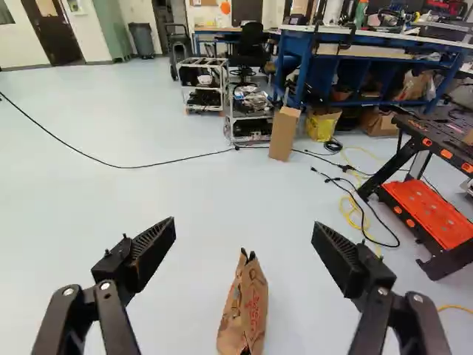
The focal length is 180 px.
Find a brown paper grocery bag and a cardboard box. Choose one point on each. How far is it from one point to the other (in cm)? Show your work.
Brown paper grocery bag: at (248, 310), depth ≈ 60.4 cm
Cardboard box: at (284, 133), depth ≈ 156.1 cm
Offset across the image ≈ 95.7 cm
Depth offset = 156.1 - 60.4 = 95.7 cm
Total distance = sqrt(offset across the image^2 + depth offset^2) = sqrt(95.7^2 + 95.7^2) = 135.3 cm
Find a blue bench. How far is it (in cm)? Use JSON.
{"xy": [369, 58], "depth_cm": 150.2}
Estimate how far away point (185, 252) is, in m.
1.02
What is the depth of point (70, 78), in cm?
360.2
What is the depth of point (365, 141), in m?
2.07
